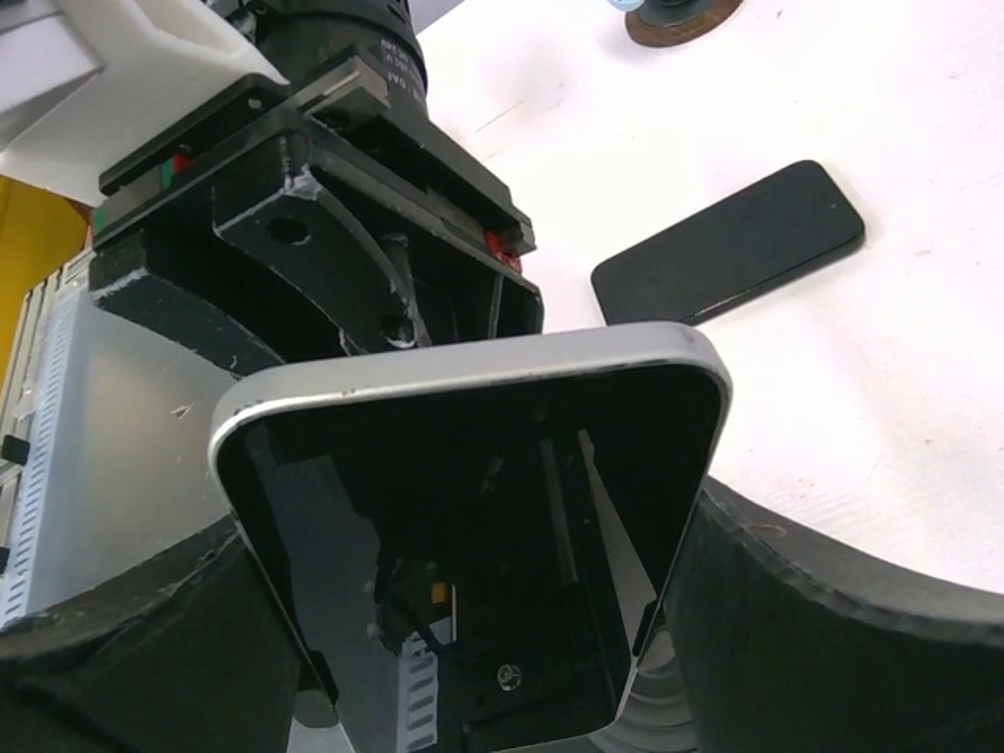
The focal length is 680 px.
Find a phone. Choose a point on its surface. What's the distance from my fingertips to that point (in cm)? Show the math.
Where the fingertips would meet: pixel (483, 463), depth ≈ 14.9 cm
Phone: pixel (785, 226), depth ≈ 38.6 cm
Ahead = object depth - fingertip depth = 38.6 - 14.9 = 23.7 cm
Right of the fingertips ≈ 17.1 cm
Down from the fingertips ≈ -10.7 cm
Total distance = sqrt(ahead^2 + right^2 + down^2) = sqrt(23.7^2 + 17.1^2 + (-10.7)^2) = 31.1 cm
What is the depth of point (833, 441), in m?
0.33
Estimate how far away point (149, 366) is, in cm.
67.5
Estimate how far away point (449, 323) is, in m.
0.18
